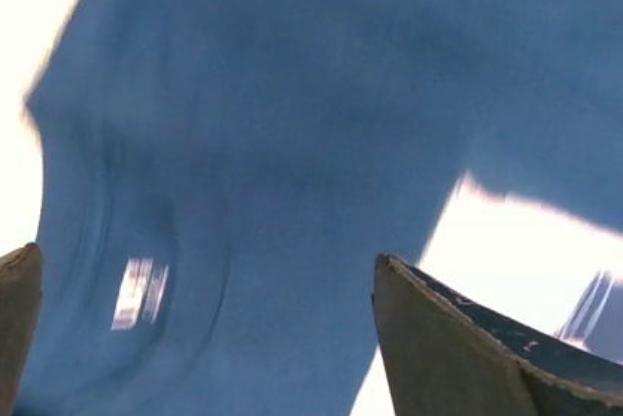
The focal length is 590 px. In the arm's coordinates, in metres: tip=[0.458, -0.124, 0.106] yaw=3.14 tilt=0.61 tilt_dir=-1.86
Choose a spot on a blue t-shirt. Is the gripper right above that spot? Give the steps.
Blue t-shirt: pixel (331, 26)
Spot straight below the gripper: (172, 172)
Gap right in the image ≈ 0.063 m
Gap up in the image ≈ 0.057 m
Image right, in the arm's axes = (cos(yaw), sin(yaw)) = (cos(3.14), sin(3.14)) = (-1.000, 0.002)
Image up, in the arm's axes = (-sin(yaw), cos(yaw)) = (-0.002, -1.000)
Move = gap right × image right + gap up × image up = 0.063 × (-1.000, 0.002) + 0.057 × (-0.002, -1.000) = (-0.063, -0.057) m
New position = tip + move = (0.458, -0.124) + (-0.063, -0.057) = (0.395, -0.181) m
Length of the move = √((-0.063)² + (-0.057)²) = 0.085 m
Lined up (within 0.02 m)? 0.085 ≥ 0.02, so no
